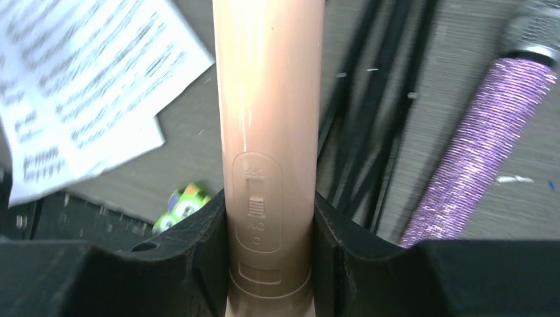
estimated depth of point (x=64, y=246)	3.6 cm.
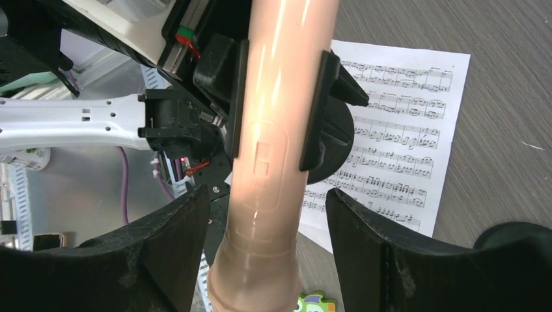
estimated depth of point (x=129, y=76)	57.6 cm.
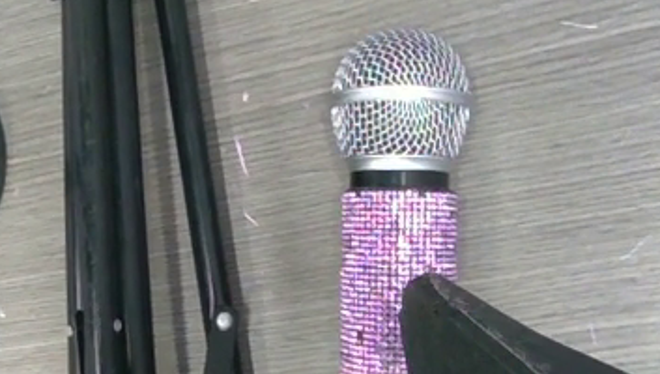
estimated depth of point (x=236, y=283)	32.7 cm.
